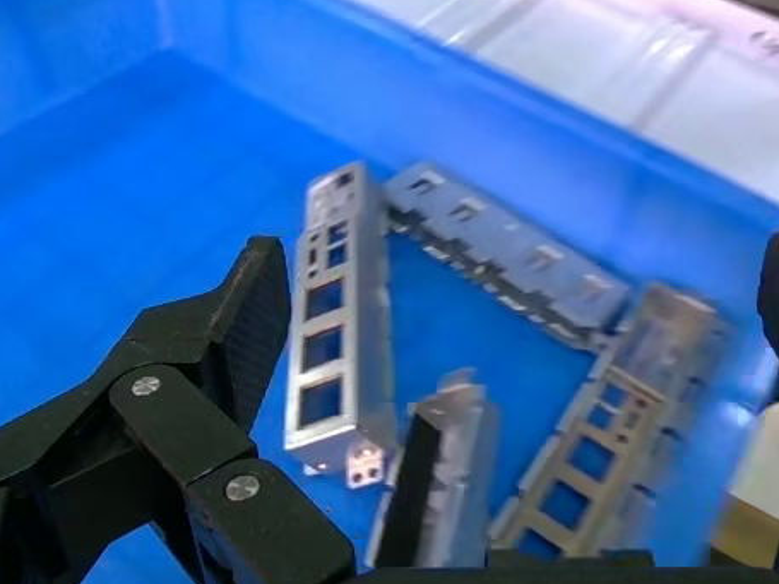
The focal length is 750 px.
Query: Swinging the camera right or left: which one points it more at the plate near (507,252)?
A. right
B. left
Result: A
Query: Would taping a card over the right half of the image leave the plate near (507,252) mostly uncovered?
A. no
B. yes
Result: A
